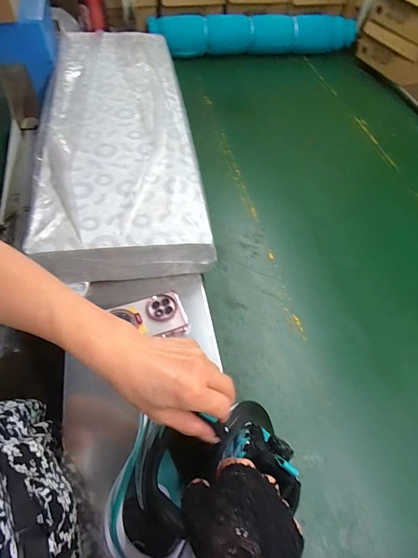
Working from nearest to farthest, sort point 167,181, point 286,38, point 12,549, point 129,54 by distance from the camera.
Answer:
point 12,549
point 167,181
point 129,54
point 286,38

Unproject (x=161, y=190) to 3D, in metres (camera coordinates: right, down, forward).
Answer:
(-0.090, -0.169, 0.646)

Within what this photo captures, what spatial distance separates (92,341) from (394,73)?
54.52 inches

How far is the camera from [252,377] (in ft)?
1.82

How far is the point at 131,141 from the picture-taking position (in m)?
0.72

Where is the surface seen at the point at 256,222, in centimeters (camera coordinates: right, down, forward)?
(10.7, -12.5, 75.0)

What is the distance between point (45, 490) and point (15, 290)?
0.20m

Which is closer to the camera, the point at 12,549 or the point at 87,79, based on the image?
the point at 12,549

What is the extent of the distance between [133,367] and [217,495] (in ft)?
0.37

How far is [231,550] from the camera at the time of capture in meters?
0.21

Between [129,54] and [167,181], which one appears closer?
[167,181]

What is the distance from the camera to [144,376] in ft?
0.92

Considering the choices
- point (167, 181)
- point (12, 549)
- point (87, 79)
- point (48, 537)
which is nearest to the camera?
point (12, 549)

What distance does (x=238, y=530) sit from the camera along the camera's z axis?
0.731ft

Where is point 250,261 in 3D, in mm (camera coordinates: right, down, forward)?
(86, -37, 691)

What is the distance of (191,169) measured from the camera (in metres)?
0.68

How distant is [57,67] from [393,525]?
47.11 inches

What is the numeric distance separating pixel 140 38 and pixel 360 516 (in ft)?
4.27

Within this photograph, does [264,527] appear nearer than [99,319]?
Yes

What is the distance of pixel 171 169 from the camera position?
681 millimetres

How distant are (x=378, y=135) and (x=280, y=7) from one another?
72.6 cm

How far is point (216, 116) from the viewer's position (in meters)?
1.03

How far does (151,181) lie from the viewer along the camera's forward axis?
2.132 ft
